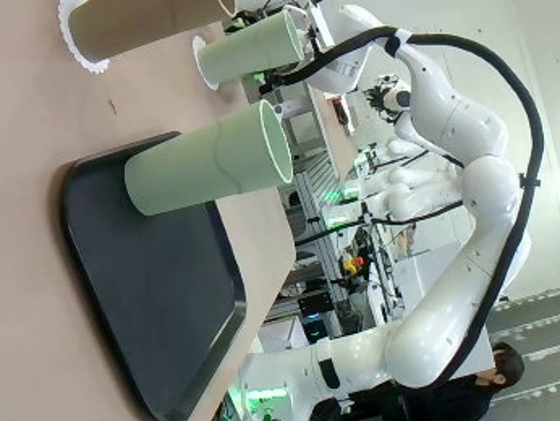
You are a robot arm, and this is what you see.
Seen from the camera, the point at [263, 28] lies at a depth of 891 mm.
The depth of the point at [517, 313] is 5605 mm.
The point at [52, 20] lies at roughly 535 mm from the camera.
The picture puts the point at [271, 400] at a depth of 1043 mm.
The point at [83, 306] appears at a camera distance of 465 mm.
